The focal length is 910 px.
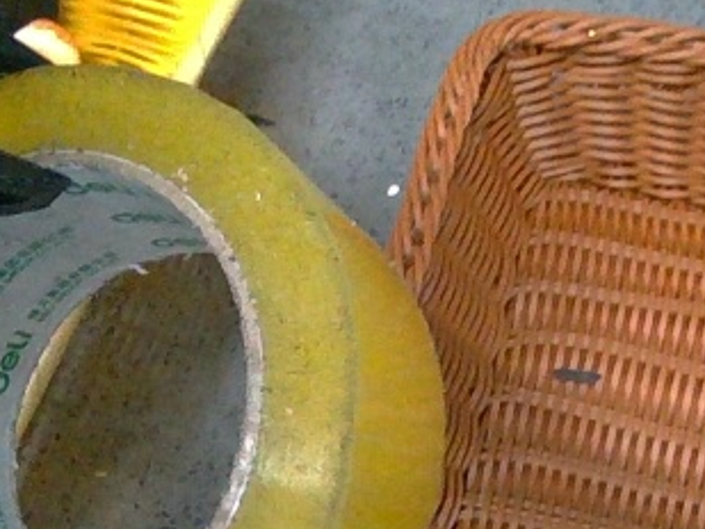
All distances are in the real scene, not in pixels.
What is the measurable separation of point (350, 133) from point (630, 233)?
0.125 meters

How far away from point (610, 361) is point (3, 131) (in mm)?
218

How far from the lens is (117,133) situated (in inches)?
5.84

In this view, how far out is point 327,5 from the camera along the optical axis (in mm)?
432

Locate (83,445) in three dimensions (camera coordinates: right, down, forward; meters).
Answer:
(-0.094, 0.064, 0.329)

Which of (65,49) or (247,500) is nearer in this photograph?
(247,500)

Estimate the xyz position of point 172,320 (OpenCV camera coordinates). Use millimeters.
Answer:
(-66, 22, 351)

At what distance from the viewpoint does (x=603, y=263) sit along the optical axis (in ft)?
1.079

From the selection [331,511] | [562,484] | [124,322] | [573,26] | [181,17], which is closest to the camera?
[331,511]

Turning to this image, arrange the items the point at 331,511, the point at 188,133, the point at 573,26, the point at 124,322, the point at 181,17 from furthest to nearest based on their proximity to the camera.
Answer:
1. the point at 181,17
2. the point at 124,322
3. the point at 573,26
4. the point at 188,133
5. the point at 331,511

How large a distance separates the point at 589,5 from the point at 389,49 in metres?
0.095

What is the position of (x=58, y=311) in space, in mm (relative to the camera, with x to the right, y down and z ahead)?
(-60, 10, 195)

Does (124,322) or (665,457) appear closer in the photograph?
(665,457)

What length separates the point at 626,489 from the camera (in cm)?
28.4

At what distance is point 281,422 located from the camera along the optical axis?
124 millimetres

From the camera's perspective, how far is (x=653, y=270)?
1.068 feet

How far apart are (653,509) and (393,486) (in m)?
0.179

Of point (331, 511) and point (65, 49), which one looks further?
point (65, 49)

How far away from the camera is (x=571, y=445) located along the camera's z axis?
29.5 centimetres

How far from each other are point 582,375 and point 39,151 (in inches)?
8.14

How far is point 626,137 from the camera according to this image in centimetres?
33.6

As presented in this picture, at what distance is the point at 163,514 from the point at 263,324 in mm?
205

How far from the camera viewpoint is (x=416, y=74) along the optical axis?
40.4 cm
